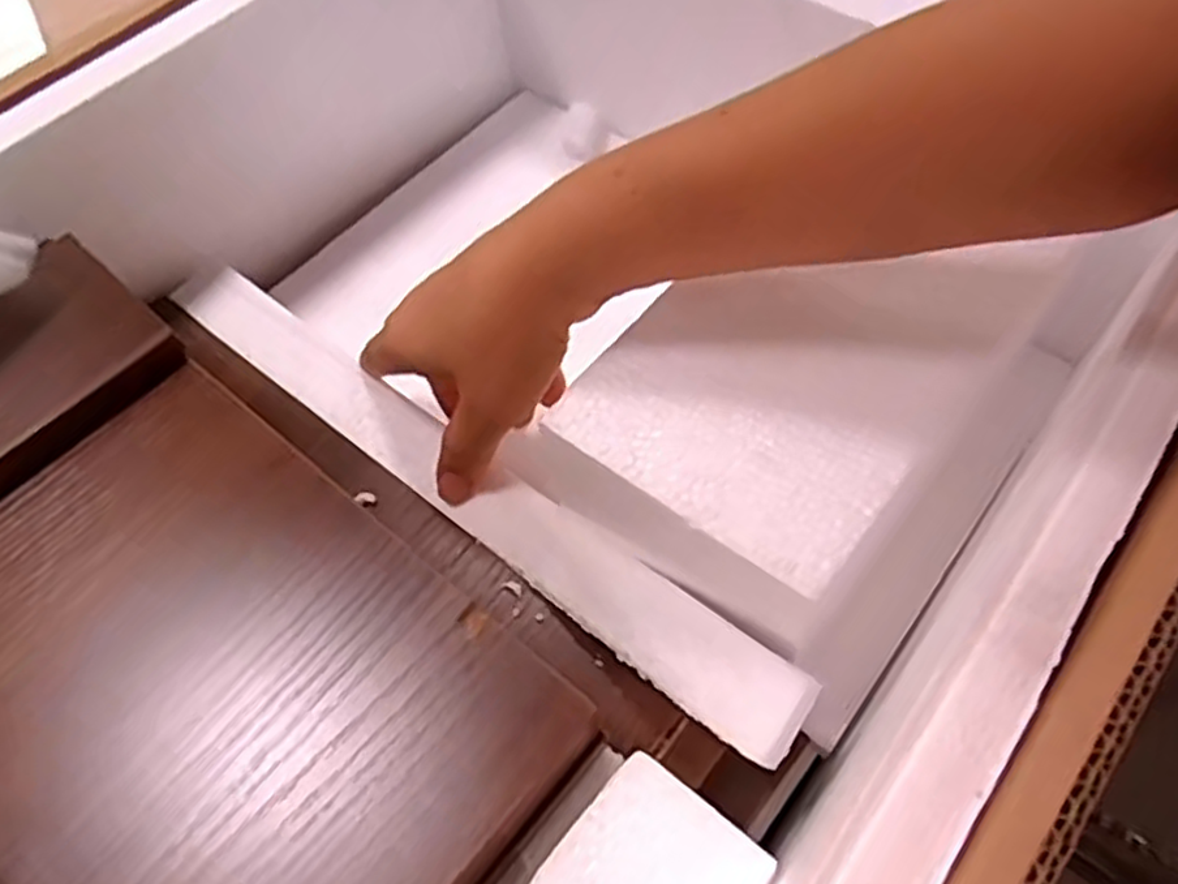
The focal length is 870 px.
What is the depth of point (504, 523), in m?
0.360
